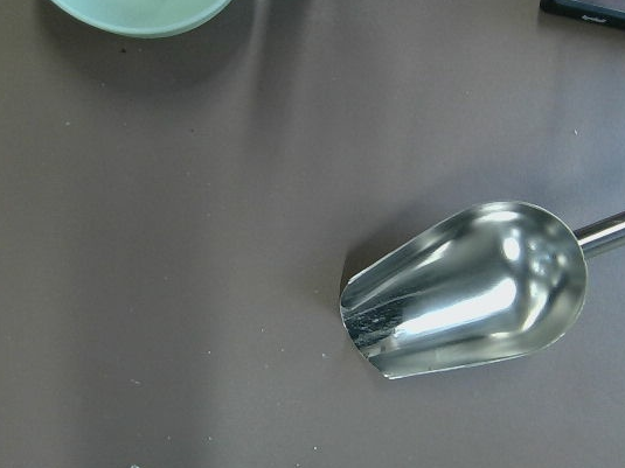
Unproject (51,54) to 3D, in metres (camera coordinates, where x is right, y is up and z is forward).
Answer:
(-0.165, 0.114, 0.337)

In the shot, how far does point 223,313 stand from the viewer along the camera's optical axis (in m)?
0.35

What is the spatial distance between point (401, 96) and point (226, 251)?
0.15 metres

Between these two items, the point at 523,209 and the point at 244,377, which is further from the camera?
the point at 244,377

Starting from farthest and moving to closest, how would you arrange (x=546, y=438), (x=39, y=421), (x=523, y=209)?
(x=546, y=438)
(x=39, y=421)
(x=523, y=209)

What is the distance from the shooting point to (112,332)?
35.0 cm

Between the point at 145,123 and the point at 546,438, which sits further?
the point at 546,438

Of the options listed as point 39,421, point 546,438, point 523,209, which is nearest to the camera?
point 523,209

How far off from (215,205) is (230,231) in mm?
19

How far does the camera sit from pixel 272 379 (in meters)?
0.36

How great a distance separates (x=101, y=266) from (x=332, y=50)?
0.20 meters

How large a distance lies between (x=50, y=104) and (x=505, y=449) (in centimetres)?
37.9

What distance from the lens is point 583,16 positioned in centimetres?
35.7

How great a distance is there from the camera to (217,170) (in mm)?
349

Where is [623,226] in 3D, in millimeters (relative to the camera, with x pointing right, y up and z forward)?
(184, 4, 322)

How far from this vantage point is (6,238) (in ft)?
1.12

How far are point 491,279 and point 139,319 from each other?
0.742 feet

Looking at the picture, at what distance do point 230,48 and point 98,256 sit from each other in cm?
15.9

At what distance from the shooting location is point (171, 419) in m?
0.36

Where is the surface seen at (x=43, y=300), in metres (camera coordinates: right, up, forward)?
(-0.173, -0.043, 0.345)

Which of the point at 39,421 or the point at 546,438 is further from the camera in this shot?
the point at 546,438

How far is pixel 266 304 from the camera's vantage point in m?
0.36

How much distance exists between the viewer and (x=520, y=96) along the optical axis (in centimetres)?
36.1
